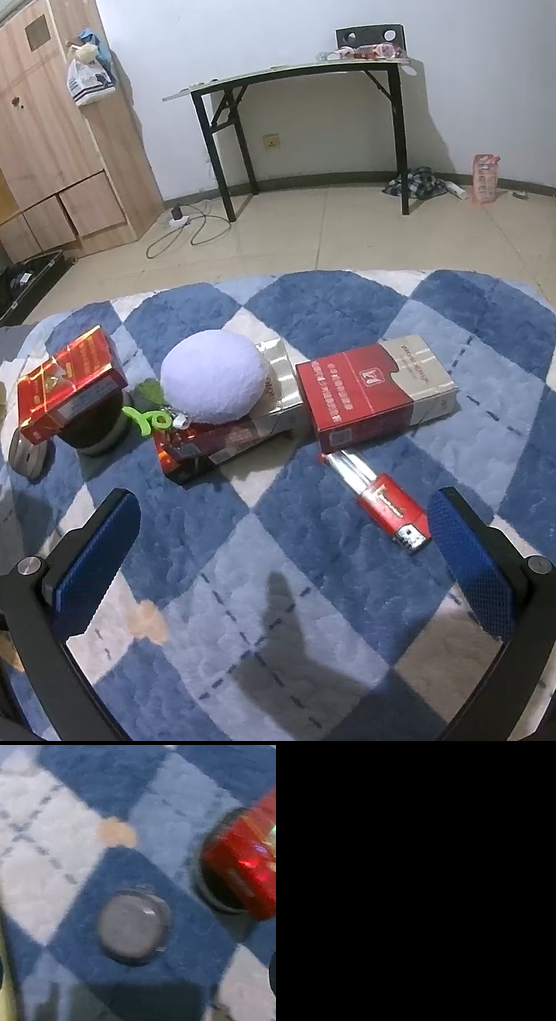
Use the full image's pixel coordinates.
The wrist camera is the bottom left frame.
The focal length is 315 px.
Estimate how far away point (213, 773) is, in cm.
26.5
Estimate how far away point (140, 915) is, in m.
0.186
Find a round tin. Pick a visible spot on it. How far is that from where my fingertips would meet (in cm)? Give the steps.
Where the fingertips would meet: at (133, 947), depth ≈ 13.1 cm
Round tin: at (133, 928), depth ≈ 18.4 cm
Forward = object depth - fingertip depth = 18.4 - 13.1 = 5.3 cm
Right of the fingertips ≈ 0.0 cm
Down from the fingertips ≈ 0.3 cm
Total distance = √(forward² + right² + down²) = √(5.3² + 0.0² + 0.3²) = 5.3 cm
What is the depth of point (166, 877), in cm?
22.5
